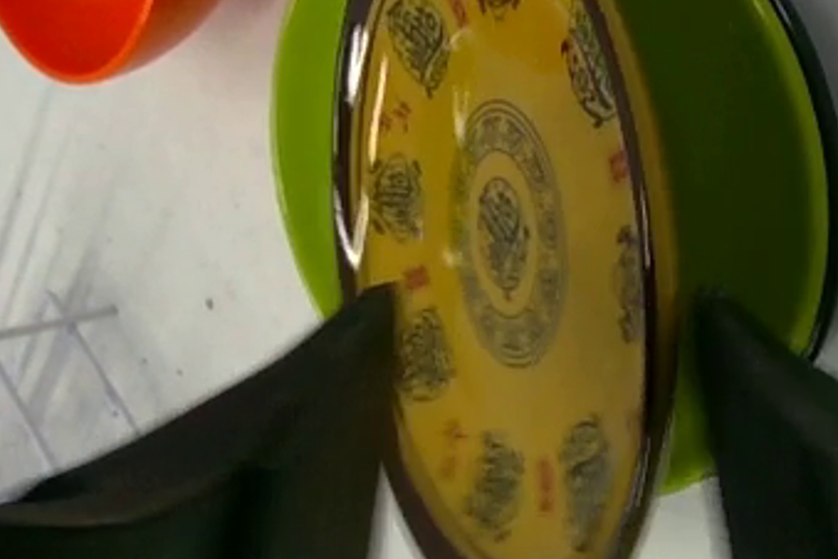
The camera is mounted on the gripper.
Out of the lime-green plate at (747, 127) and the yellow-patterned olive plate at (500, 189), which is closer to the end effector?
The jaws are nearer to one of the lime-green plate at (747, 127) and the yellow-patterned olive plate at (500, 189), namely the yellow-patterned olive plate.
